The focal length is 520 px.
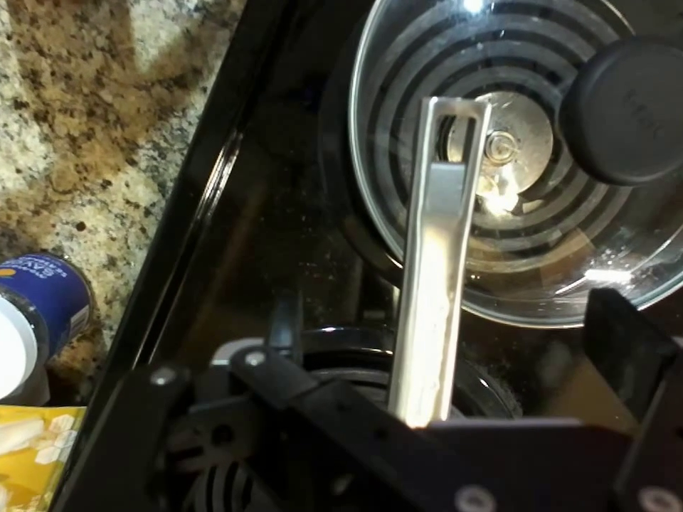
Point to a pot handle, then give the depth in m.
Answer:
(435,284), 0.178 m

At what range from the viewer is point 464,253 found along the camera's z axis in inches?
6.92

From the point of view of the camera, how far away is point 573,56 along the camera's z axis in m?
0.251

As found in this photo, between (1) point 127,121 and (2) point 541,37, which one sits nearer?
(2) point 541,37

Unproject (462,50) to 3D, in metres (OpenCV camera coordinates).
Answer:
(0.059, -0.100, 0.252)

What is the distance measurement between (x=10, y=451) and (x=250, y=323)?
0.180 m

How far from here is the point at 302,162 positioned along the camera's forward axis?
279mm

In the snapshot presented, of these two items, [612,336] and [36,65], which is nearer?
[612,336]

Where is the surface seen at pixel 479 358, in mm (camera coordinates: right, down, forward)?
(84, 62, 315)

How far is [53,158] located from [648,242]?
0.355 m

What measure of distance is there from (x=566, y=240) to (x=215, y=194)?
19.0cm

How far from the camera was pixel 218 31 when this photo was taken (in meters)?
0.312

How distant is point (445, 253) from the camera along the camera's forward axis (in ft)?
0.574

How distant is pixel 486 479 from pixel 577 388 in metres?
0.282

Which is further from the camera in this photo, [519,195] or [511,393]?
[511,393]

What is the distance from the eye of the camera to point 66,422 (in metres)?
0.343

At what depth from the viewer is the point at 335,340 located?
0.304 meters

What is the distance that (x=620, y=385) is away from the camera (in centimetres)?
14.0
